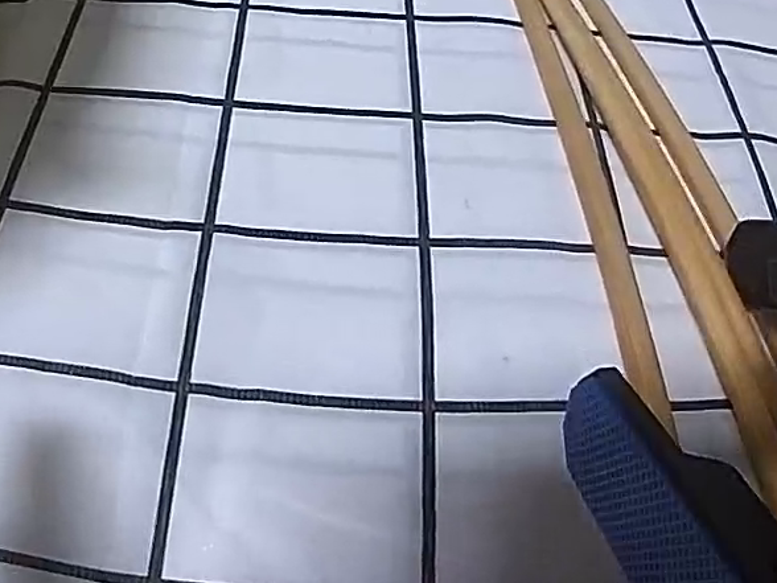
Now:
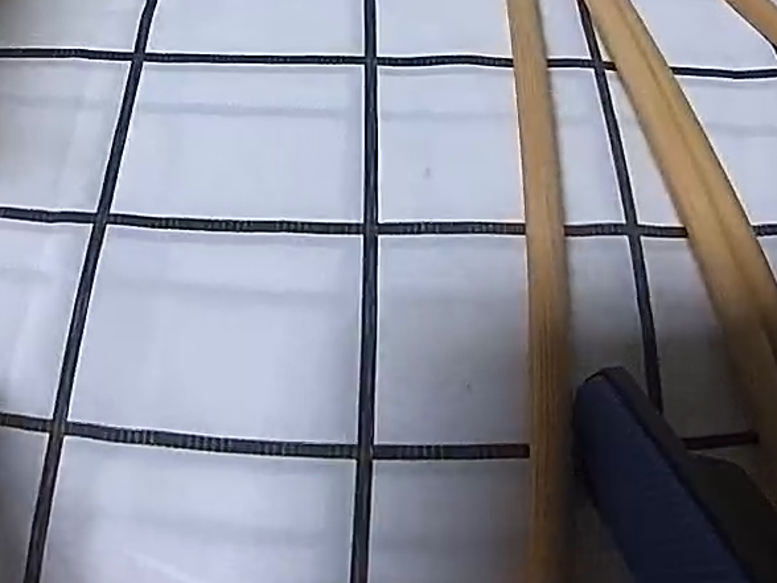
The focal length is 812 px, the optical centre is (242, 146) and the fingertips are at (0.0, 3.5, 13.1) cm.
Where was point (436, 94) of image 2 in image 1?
[471, 144]
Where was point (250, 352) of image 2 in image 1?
[339, 331]
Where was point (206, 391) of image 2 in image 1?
[307, 360]
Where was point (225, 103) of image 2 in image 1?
[303, 144]
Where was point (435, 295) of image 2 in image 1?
[478, 293]
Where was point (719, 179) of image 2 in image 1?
[694, 219]
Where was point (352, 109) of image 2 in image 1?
[405, 153]
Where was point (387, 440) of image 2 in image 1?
[446, 399]
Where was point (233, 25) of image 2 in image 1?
[304, 83]
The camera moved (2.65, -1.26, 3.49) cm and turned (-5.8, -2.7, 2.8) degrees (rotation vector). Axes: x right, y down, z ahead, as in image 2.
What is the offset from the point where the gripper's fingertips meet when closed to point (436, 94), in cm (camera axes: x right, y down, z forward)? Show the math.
Same point in image 1: (471, 144)
Lens distortion: small
Corrected for the turn = (471, 144) rotated by (5.8, 2.7, -2.8) degrees = (512, 48)
Shift in x = 512 - 436 = 76 px
Pixels from centre = 512 - 242 = 270 px
Depth = (focal length * move right - pixels from centre * move ahead) / shift = (812 * 2.65 - 270 * 3.49) / 76 = (2151.8 - 942.3) / 76 = 1209.5 / 76 = 15.9 cm
Right of the camera = (x - centre x) * depth / focal length = (436 - 242) * 15.9 / 812 = 3.8 cm
Down from the camera = (y - centre y) * depth / focal length = (94 - 146) * 15.9 / 812 = -1.0 cm
Offset = (right, down, depth) - fingertips = (3.8, -1.0, 15.9) - (0.0, 3.5, 13.1) = (3.8, -4.5, 2.8) cm
Between the fingers? no
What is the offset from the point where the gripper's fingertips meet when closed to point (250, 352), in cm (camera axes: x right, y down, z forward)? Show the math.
Same point in image 1: (339, 331)
Lens distortion: small
Corrected for the turn = (339, 331) rotated by (5.8, 2.7, -2.8) degrees = (383, 241)
Shift in x = 383 - 250 = 133 px
Pixels from centre = 383 - 242 = 141 px
Depth = (focal length * move right - pixels from centre * move ahead) / shift = (812 * 2.65 - 141 * 3.49) / 133 = (2151.8 - 492.09) / 133 = 1659.71 / 133 = 12.5 cm
Right of the camera = (x - centre x) * depth / focal length = (250 - 242) * 12.5 / 812 = 0.1 cm
Down from the camera = (y - centre y) * depth / focal length = (352 - 146) * 12.5 / 812 = 3.2 cm
Offset = (right, down, depth) - fingertips = (0.1, 3.2, 12.5) - (0.0, 3.5, 13.1) = (0.1, -0.3, -0.6) cm
Between the fingers? yes
